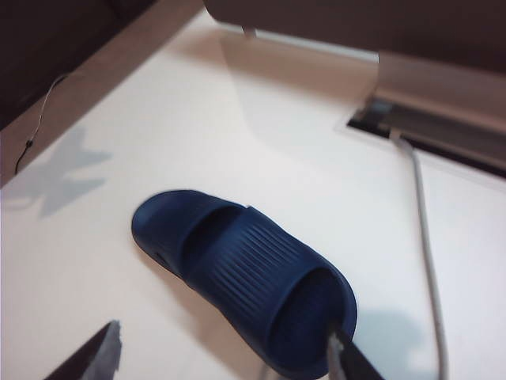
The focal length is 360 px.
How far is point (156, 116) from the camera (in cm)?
69.8
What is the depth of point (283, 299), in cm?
31.6
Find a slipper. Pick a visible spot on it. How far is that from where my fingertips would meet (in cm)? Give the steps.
Where the fingertips would meet: pixel (223, 329), depth ≈ 9.6 cm
Slipper: pixel (278, 292), depth ≈ 31.9 cm
Forward = object depth - fingertip depth = 31.9 - 9.6 = 22.3 cm
Right of the fingertips ≈ 2.8 cm
Down from the fingertips ≈ 5.5 cm
Straight-line distance = √(forward² + right² + down²) = √(22.3² + 2.8² + 5.5²) = 23.1 cm
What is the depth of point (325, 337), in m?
0.310
